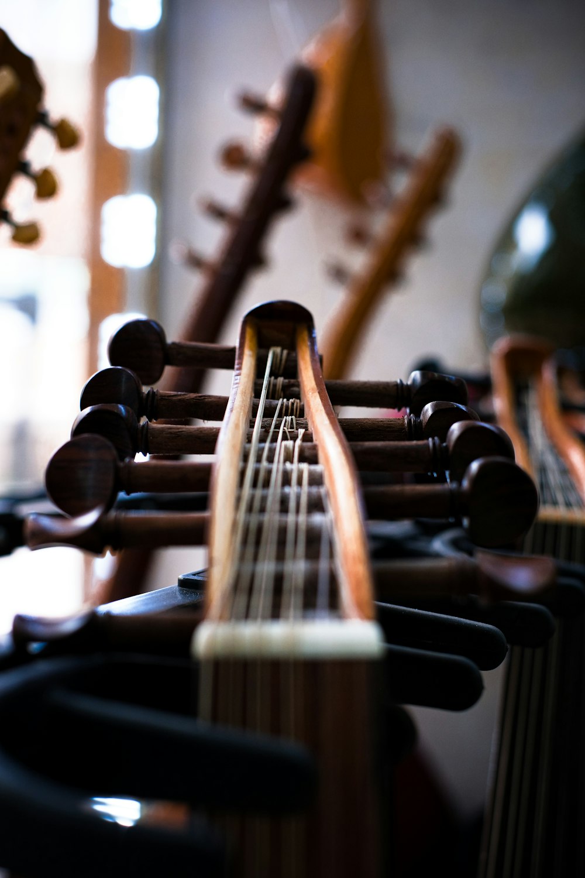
(1) how far away is the dark wooden peg at column 467, row 501 from the camera in this shot
Round it.
Solution: Somewhere near 0.28 m.
(2) how far away is pixel column 123, row 420 from the camera in this shot
Round it.
Solution: Somewhere near 0.29 m.
(3) how far away is pixel column 314, row 710 from the camera in this shot
Round it.
Solution: Somewhere near 0.26 m.
(4) how far away is pixel column 123, row 630 from the camera in this shot
Round it.
Solution: Somewhere near 0.27 m.
(5) how far away is pixel column 470, row 636 from the camera in this shot
Round it.
Solution: Somewhere near 0.29 m.
